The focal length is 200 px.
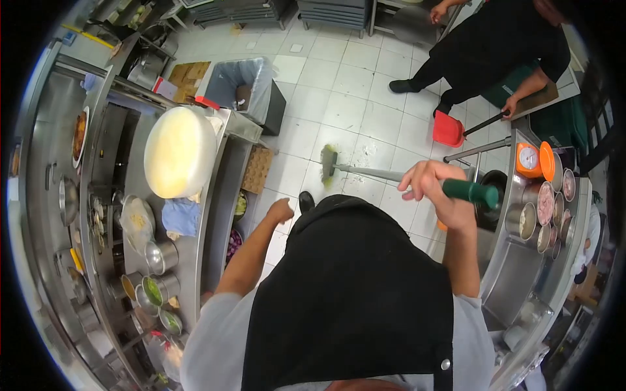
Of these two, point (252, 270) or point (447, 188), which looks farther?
point (252, 270)

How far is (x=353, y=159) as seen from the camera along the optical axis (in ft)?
4.920

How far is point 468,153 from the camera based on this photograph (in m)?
1.133

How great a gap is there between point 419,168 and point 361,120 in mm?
1352

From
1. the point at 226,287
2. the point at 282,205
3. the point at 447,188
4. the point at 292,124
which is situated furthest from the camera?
the point at 292,124

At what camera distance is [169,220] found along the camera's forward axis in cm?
68.6

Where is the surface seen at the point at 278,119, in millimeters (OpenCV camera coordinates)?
(-293, -605, 1477)

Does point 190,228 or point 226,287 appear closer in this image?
point 226,287

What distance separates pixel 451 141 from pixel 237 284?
1617mm

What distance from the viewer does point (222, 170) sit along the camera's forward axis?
3.349 ft

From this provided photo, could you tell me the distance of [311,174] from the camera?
5.013 ft

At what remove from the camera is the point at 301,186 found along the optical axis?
1.543 metres

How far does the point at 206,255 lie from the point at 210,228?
6.79 inches

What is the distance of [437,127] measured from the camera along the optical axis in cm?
125.0

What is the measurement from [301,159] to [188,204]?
98.6cm

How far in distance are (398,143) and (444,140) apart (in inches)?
15.03

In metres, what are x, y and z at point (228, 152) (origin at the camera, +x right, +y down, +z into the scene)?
(-0.485, -0.248, 1.021)

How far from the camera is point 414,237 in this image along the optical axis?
4.867 ft

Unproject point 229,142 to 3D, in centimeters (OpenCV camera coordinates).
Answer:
(-48.3, -30.6, 102.2)

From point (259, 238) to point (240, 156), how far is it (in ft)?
2.201

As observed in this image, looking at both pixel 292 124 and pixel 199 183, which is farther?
pixel 292 124

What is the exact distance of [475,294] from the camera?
28.5cm

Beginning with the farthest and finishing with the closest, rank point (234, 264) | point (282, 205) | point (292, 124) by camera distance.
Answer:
point (292, 124) → point (282, 205) → point (234, 264)
